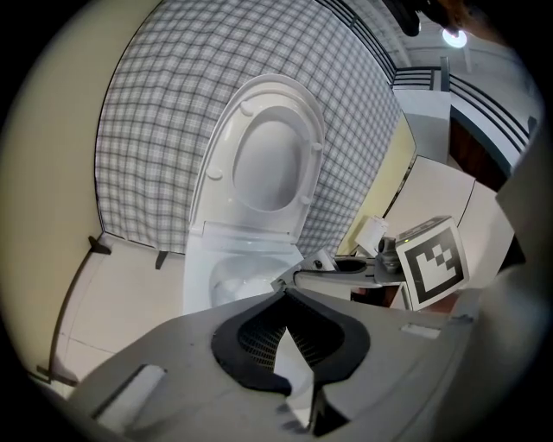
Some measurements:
Question: Compute the norm of the vector from point [192, 241] to point [276, 103]. Report lengths in cm. Reply in plain English.
Answer: I get 44.5 centimetres.

Question: Compute the norm of the vector from point [348, 290] to point [290, 262]. Report lengths in cm. Reply in plain English.
Answer: I get 31.0 centimetres.

Question: Compute the norm of the vector from point [264, 235] to point [296, 255]. Report lengths in cm. Reply in plain English.
Answer: I get 13.8 centimetres.

Question: Let me know the depth of point [276, 103]. Report lengths in cm. Reply in plain English.
Answer: Maybe 29.0 centimetres.

